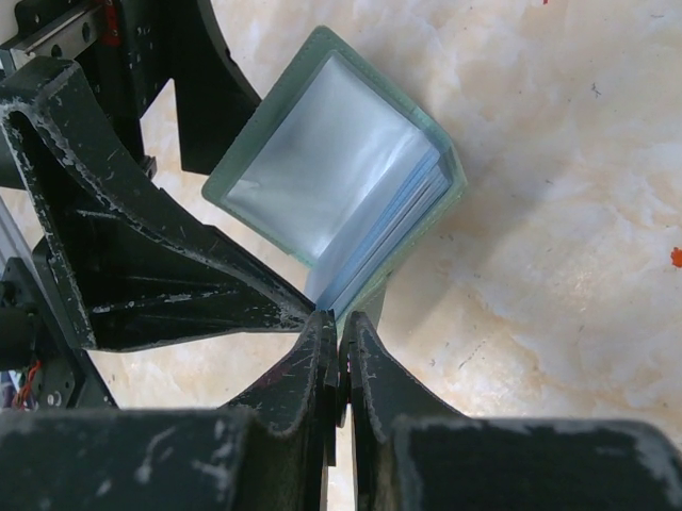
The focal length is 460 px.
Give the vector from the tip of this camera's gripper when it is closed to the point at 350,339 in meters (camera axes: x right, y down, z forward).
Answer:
(0.001, 0.000, -0.028)

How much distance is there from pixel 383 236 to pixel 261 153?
0.09m

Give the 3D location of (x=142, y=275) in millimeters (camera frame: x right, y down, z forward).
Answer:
(-72, 7, 169)

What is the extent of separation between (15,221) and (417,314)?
51.9 centimetres

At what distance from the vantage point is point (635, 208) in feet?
0.57

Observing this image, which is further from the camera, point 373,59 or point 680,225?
point 373,59

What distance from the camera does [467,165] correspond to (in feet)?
0.70

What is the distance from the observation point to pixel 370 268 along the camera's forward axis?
175 mm

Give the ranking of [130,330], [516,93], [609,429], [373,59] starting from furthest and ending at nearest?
[373,59]
[516,93]
[130,330]
[609,429]

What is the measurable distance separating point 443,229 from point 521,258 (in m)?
0.04

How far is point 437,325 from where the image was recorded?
221 millimetres

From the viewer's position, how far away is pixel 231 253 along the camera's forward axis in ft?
0.54

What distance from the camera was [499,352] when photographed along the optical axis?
0.20 meters

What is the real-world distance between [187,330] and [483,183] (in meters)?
0.14

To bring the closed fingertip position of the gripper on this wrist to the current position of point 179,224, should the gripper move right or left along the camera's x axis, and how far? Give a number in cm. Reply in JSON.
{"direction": "left", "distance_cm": 5.4}

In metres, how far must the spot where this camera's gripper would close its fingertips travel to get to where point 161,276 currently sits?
0.07

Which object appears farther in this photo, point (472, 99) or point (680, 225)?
point (472, 99)

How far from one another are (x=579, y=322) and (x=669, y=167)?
67 millimetres

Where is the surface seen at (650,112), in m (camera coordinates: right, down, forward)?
(0.119, -0.055, 0.171)

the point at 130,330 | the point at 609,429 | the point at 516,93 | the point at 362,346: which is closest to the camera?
the point at 609,429

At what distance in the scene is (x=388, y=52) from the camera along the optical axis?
244mm

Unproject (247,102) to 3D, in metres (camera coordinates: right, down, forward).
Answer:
(-0.043, -0.071, 0.217)

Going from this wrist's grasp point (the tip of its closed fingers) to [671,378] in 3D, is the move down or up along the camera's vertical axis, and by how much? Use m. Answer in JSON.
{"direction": "down", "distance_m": 0.024}

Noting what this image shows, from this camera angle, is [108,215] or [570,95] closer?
[108,215]

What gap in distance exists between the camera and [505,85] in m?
0.20

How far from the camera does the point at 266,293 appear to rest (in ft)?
0.56

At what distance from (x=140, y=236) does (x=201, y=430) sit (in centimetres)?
14.0
